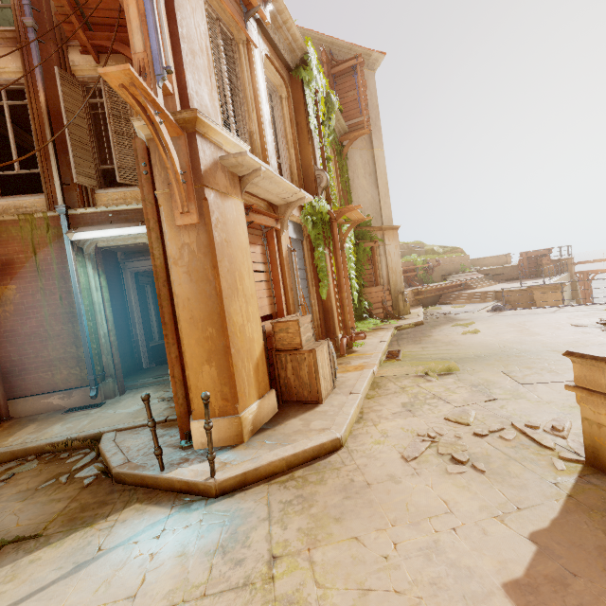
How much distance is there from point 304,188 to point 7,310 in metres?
7.94

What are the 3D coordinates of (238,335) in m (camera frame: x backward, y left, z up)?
(-4.50, 0.96, -0.48)

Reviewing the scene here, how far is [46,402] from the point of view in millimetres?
7043

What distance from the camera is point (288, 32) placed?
8133 millimetres

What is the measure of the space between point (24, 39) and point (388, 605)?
455 inches

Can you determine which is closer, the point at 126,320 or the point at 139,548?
the point at 139,548

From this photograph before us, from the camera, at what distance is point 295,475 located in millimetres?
3621

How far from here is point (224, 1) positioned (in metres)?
5.80

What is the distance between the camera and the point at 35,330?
6906 mm

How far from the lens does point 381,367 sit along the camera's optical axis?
7.46 meters

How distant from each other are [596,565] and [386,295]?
13.3m

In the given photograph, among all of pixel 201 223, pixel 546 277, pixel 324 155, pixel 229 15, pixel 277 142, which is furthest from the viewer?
pixel 546 277

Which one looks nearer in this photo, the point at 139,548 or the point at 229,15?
the point at 139,548

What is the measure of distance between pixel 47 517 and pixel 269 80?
9947 millimetres

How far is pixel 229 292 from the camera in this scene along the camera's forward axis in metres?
4.42

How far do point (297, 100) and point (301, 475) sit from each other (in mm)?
9683

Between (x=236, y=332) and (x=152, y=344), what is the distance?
33.9ft

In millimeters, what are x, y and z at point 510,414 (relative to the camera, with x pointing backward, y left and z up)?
(-4379, -3004, -1608)

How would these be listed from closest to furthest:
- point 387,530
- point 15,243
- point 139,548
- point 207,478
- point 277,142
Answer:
point 387,530 → point 139,548 → point 207,478 → point 15,243 → point 277,142

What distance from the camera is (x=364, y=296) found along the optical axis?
14.4 m

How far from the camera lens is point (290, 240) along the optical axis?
746 centimetres

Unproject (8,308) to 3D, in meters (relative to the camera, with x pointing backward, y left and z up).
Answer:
(-6.81, 6.63, -0.12)

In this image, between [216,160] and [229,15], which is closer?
[216,160]
